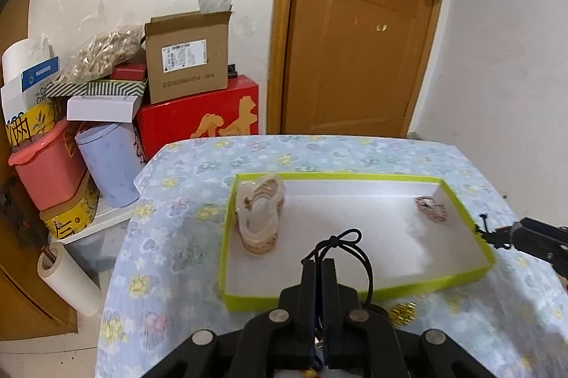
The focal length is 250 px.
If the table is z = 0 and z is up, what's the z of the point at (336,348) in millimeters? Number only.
126

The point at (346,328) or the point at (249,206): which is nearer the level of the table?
point at (249,206)

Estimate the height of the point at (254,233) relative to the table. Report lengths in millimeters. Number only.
31

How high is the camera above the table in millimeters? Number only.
201

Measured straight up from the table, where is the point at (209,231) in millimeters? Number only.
0

